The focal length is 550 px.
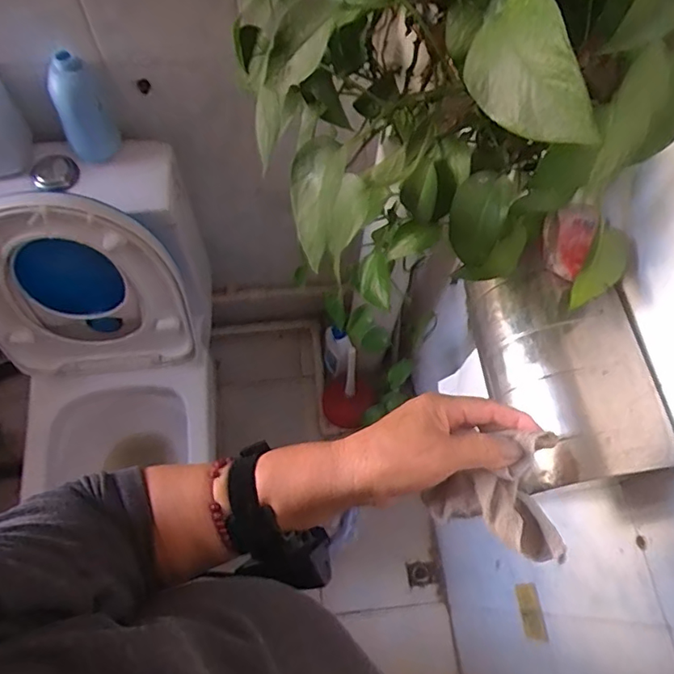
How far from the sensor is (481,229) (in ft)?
1.500

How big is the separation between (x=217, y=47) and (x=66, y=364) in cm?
64.5

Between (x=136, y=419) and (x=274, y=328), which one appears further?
(x=274, y=328)

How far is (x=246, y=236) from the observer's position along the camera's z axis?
122.5 cm

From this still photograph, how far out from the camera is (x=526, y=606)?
837mm

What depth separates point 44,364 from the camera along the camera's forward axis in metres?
1.040

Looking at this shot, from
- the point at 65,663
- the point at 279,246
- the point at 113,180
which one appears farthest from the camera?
the point at 279,246

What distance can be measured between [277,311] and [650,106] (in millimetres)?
1186

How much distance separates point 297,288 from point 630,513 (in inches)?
38.11

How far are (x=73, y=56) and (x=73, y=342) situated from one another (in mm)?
485

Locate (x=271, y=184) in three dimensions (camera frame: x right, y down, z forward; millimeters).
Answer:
(-134, -309, 1107)

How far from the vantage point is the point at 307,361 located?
1.553 metres

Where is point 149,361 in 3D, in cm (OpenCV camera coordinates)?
(-36.9, 4.9, 107.6)

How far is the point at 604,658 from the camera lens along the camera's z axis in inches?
24.69

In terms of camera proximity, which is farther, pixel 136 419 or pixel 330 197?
pixel 136 419

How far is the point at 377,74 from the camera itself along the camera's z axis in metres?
0.581

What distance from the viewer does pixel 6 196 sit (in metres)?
0.789

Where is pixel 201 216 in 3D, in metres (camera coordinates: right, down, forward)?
(-0.286, -0.253, 1.151)

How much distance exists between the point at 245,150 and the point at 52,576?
2.905 ft

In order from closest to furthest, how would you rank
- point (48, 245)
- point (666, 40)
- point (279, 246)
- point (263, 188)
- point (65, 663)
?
point (65, 663), point (666, 40), point (48, 245), point (263, 188), point (279, 246)

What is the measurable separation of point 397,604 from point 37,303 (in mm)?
1020

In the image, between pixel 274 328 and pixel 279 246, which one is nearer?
pixel 279 246

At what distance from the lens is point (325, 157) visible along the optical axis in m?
0.395
